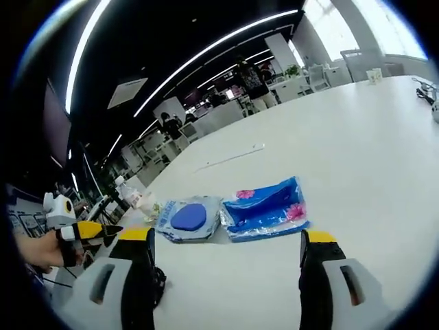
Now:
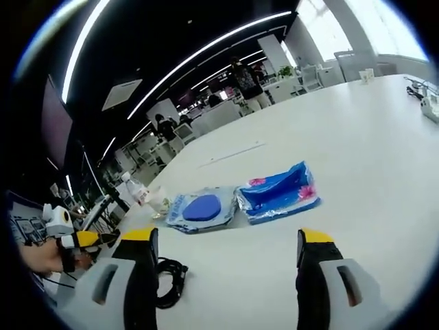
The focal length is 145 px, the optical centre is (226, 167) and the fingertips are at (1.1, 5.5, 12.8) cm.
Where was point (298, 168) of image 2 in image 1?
[288, 184]
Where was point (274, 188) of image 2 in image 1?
[259, 204]
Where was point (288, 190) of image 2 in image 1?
[275, 208]
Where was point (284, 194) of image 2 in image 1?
[270, 212]
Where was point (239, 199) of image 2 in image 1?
[222, 214]
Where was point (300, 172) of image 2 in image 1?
[290, 189]
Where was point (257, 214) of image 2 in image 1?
[239, 232]
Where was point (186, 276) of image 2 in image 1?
[165, 285]
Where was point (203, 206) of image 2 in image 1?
[190, 215]
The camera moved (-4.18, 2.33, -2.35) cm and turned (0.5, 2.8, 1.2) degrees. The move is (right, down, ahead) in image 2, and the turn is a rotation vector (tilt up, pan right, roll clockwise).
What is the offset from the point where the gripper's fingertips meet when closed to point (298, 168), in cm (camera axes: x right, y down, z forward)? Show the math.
Same point in image 1: (288, 184)
Lens distortion: too large to triangulate
Depth ≈ 22.3 cm
Right of the camera ≈ 12.3 cm
Down from the camera ≈ 0.1 cm
Offset = (right, down, depth) − fingertips = (12.3, 0.1, 22.3) − (1.1, 5.5, 12.8) = (11.2, -5.4, 9.5) cm
Between the fingers? no
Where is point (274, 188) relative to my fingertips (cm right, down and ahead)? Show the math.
Same point in image 1: (259, 204)
Lens distortion: small
Corrected for the turn = (259, 204) rotated by (-0.5, -2.8, -1.2) degrees = (252, 204)
Parallax in x = 252 − 274 = -22 px
Pixels from centre = 252 − 226 = 26 px
Depth = (focal length × move right − pixels from centre × move ahead) ÷ parallax = (145 × (-4.18) − 26 × (-2.35)) ÷ (-22) = (-606.1 − (-61.1)) ÷ (-22) = -545 ÷ (-22) = 24.8 cm
Right of the camera ≈ 8.7 cm
Down from the camera ≈ 3.7 cm
Offset = (right, down, depth) − fingertips = (8.7, 3.7, 24.8) − (1.1, 5.5, 12.8) = (7.6, -1.8, 12.0) cm
Between the fingers? no
